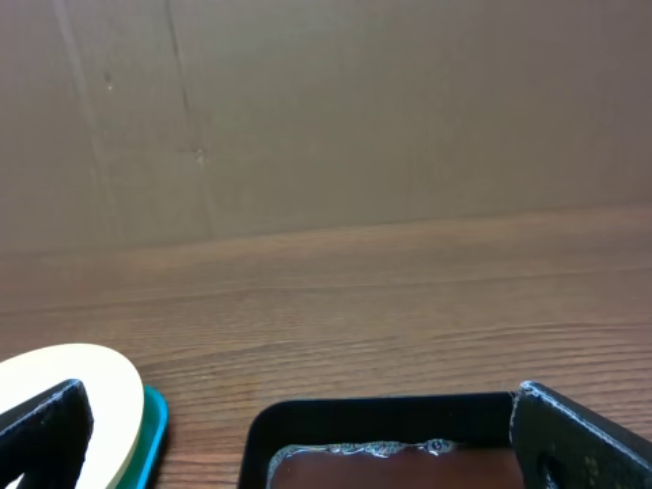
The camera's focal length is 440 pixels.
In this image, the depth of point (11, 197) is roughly 62.9 centimetres.
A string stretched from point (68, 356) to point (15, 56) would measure 44.4 centimetres.
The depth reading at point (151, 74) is 56.4 centimetres.
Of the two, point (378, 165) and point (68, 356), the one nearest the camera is point (68, 356).
